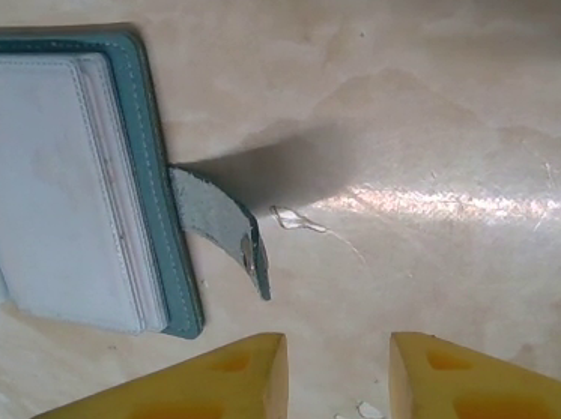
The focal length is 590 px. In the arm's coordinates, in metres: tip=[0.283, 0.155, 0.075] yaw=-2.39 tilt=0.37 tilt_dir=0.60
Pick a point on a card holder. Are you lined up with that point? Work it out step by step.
Card holder: at (5, 176)
Spot straight below the gripper: (430, 180)
Offset right in the image ≈ -0.135 m
Offset up in the image ≈ -0.016 m
Image right, in the arm's axes = (cos(yaw), sin(yaw)) = (cos(-2.39), sin(-2.39)) = (-0.731, -0.683)
Image up, in the arm's axes = (-sin(yaw), cos(yaw)) = (0.683, -0.731)
Move = offset right × image right + offset up × image up = -0.135 × (-0.731, -0.683) + (-0.016) × (0.683, -0.731) = (0.088, 0.104) m
Goal = tip + move = (0.283, 0.155) + (0.088, 0.104) = (0.371, 0.259) m
Length of the move = √(0.088² + 0.104²) = 0.136 m
Lined up (within 0.02 m)? 0.136 ≥ 0.02, so no
